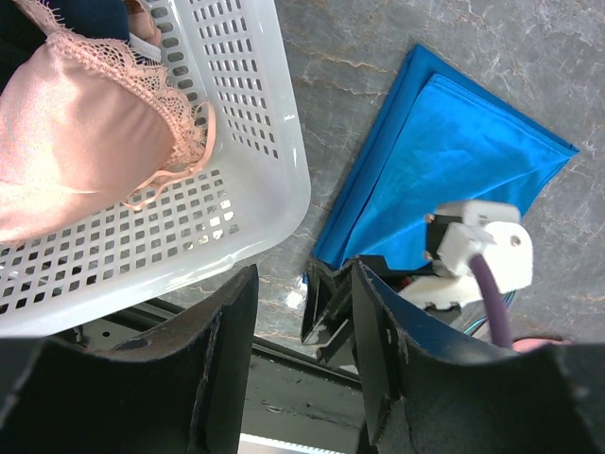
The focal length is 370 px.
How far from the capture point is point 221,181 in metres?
0.284

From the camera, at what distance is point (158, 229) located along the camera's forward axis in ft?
0.843

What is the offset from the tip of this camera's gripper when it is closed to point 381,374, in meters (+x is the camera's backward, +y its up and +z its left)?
(0.056, -0.018, -0.020)

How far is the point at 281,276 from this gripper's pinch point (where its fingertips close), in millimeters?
239

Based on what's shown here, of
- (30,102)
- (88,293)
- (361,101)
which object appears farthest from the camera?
(361,101)

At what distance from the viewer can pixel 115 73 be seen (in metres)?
0.200

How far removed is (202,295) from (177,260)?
14.5 centimetres

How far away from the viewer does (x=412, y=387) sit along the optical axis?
0.066 meters

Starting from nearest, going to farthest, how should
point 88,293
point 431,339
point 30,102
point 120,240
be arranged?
point 431,339, point 30,102, point 88,293, point 120,240

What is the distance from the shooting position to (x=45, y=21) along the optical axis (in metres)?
0.186

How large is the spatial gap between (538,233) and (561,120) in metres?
0.148

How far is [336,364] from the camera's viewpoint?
259mm

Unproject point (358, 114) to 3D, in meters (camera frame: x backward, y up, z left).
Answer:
(-0.332, 0.102, -0.045)

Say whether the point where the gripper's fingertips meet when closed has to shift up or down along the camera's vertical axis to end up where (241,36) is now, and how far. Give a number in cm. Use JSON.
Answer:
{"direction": "up", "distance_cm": 12.1}

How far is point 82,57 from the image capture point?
0.187 meters

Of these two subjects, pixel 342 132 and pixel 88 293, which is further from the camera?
pixel 342 132

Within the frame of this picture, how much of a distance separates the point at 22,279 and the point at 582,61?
0.531 metres

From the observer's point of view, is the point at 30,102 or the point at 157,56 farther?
the point at 157,56

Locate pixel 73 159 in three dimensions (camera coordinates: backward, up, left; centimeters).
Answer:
(-20.0, 3.8, 12.8)

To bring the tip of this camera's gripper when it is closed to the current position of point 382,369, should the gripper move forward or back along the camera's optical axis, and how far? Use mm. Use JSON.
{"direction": "back", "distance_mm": 58}

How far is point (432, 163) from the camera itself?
37.7cm

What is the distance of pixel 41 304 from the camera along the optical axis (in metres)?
0.220

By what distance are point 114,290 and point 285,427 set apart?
14.29 inches

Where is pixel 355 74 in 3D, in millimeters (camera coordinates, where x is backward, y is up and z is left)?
(-315, 131, -41)

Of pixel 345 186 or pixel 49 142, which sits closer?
pixel 49 142

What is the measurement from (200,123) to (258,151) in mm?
66

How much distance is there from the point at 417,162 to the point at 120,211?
272 mm
